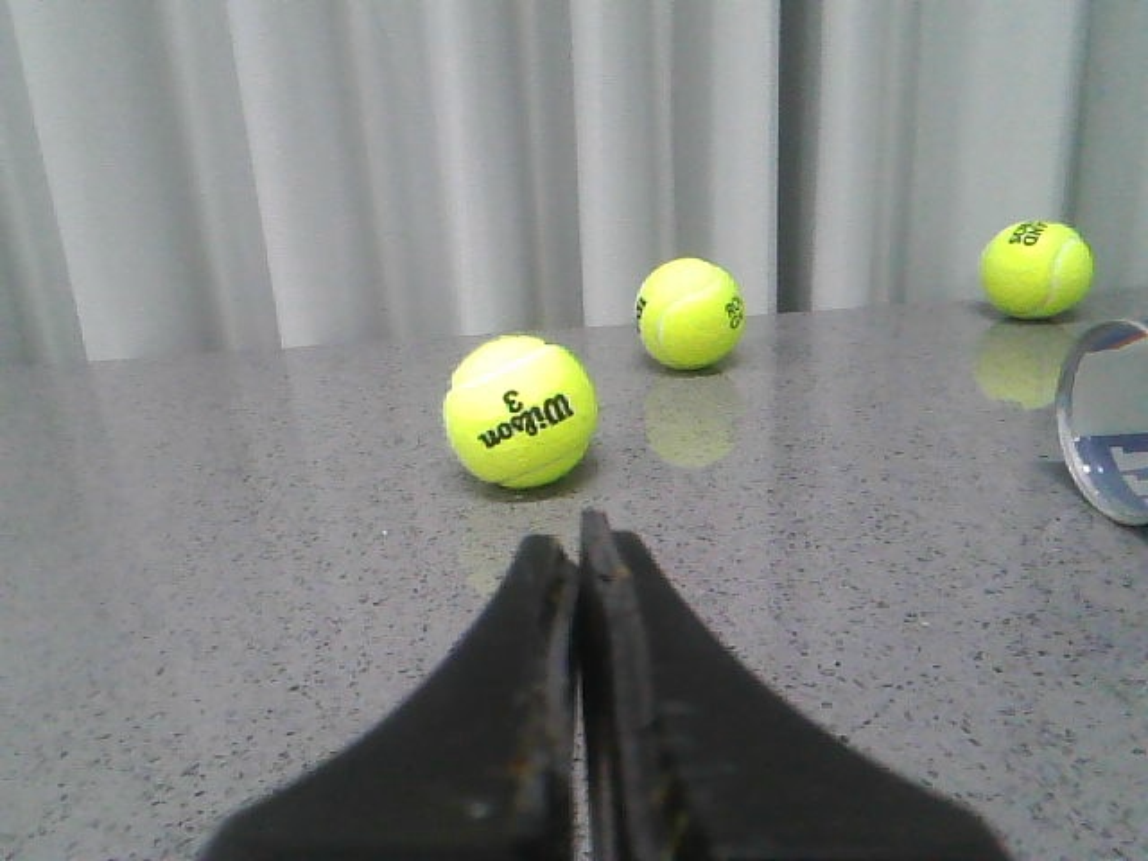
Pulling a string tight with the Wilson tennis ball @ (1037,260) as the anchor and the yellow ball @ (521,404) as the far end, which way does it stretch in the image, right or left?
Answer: Left
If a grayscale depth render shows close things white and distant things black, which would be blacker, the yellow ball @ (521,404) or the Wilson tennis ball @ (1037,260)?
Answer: The Wilson tennis ball
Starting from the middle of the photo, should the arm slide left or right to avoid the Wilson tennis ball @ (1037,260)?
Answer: Left
